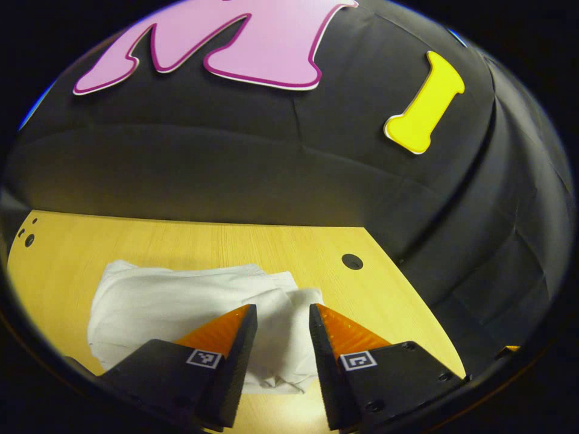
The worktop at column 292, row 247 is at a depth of 39.2 cm.
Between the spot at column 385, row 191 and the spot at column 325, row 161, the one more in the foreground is the spot at column 325, row 161.
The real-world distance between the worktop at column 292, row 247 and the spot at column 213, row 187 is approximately 20.7 cm.
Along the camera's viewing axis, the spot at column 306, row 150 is 27.5 cm out.
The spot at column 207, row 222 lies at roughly 37.3 cm from the camera.
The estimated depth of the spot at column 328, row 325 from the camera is 9.9 cm.
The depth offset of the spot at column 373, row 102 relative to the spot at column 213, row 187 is -7.4 cm.
